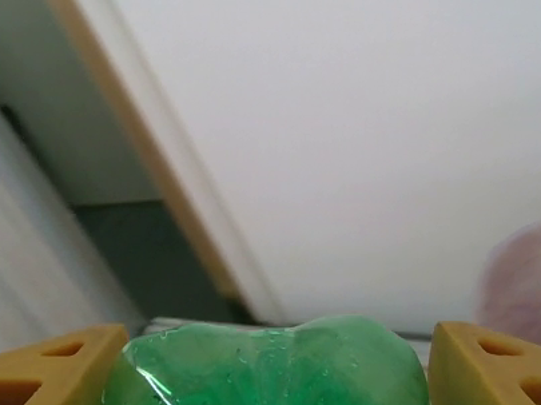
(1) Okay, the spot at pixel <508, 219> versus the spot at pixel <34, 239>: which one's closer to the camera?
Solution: spot at pixel <508, 219>
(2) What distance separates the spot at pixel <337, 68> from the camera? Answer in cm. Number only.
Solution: 58.8
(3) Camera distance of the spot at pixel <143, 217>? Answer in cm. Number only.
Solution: 338.2
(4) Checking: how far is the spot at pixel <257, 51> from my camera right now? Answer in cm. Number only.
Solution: 62.2
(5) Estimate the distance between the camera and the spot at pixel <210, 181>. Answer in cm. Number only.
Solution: 81.9
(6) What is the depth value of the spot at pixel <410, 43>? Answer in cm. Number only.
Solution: 52.8
